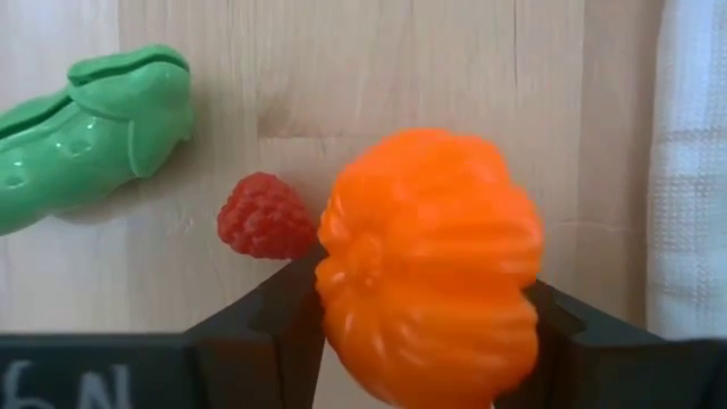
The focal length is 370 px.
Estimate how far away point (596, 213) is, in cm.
10.3
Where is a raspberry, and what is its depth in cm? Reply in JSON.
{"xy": [265, 216], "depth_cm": 9.9}
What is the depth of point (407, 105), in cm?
11.1
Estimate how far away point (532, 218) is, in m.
0.067
